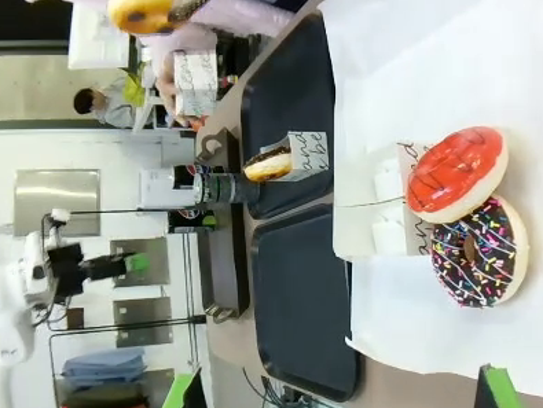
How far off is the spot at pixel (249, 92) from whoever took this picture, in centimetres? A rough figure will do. 88 cm
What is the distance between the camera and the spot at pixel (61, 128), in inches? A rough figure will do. 148 in
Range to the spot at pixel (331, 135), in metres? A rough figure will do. 0.62 m
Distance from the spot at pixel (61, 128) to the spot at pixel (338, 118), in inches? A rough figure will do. 146 in
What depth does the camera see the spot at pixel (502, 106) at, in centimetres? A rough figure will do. 37 cm
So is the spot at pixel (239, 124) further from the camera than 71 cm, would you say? Yes
